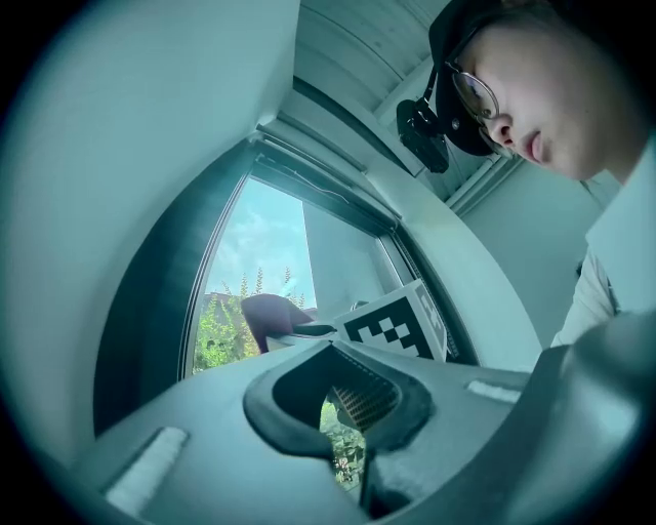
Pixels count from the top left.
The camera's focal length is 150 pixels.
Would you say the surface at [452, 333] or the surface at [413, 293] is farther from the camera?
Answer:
The surface at [452, 333]
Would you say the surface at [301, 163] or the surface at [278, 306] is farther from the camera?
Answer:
The surface at [301, 163]
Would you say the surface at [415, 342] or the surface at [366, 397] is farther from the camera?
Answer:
The surface at [415, 342]
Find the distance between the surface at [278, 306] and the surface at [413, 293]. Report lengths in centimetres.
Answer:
17.2cm
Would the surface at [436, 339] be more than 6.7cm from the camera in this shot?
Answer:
Yes
